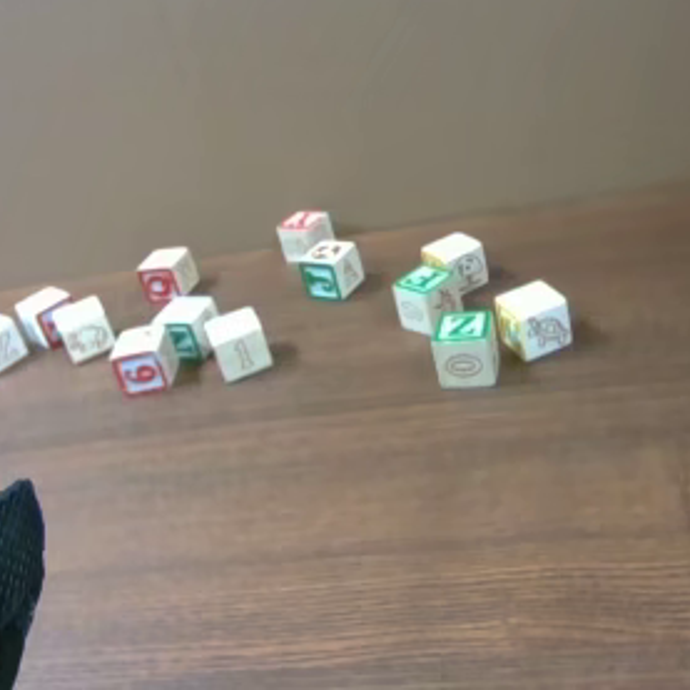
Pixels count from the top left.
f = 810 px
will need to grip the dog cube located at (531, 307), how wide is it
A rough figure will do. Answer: A gripper closing on the dog cube located at (531, 307) needs an opening of about 4cm.
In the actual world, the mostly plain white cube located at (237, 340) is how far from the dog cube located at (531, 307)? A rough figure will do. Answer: The real-world distance between the mostly plain white cube located at (237, 340) and the dog cube located at (531, 307) is approximately 17cm.
